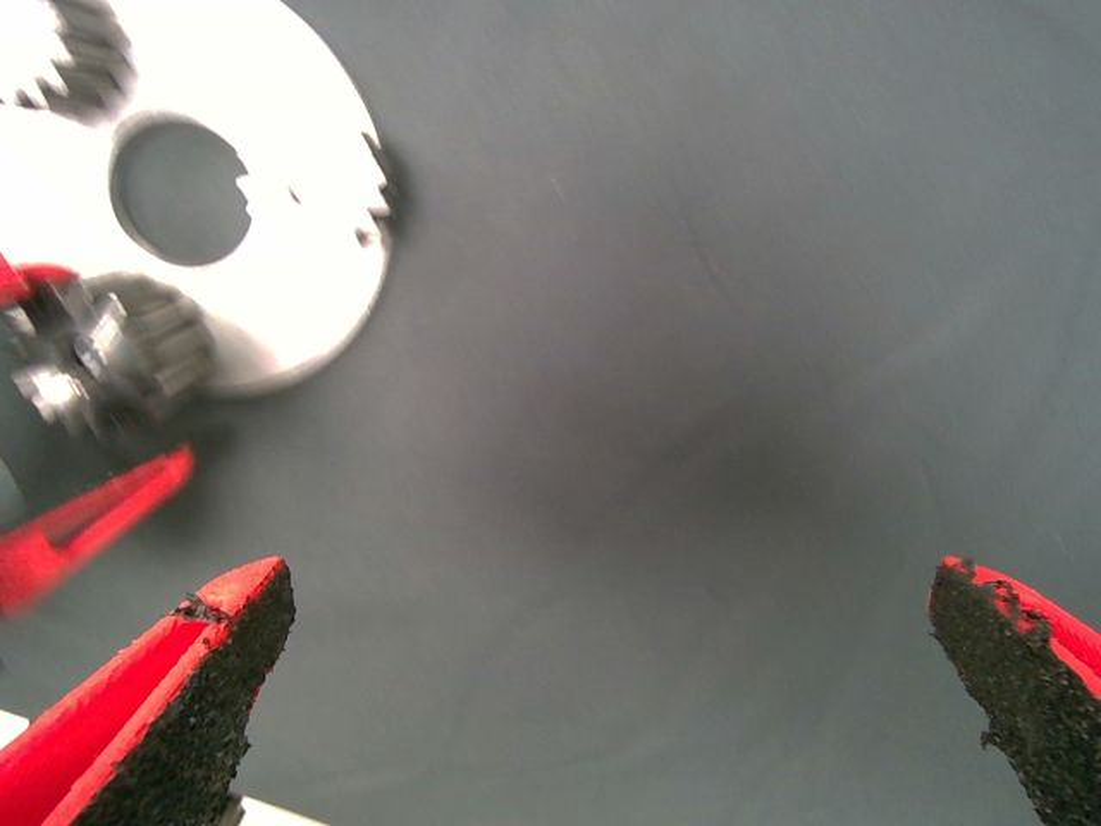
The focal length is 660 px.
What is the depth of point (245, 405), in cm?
25.2
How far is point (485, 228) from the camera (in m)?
0.23
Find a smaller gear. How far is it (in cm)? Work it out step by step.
Pixel: (116, 351)
Opposite edges: (99, 279), (125, 430)
Apparent span = sqrt((125 - 99)**2 + (430 - 279)**2) = 153 px
Real span ~ 4.9 cm
Depth = focal length * real span / apparent span = 660 * 4.9 / 153 = 21.1 cm
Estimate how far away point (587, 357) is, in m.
0.25
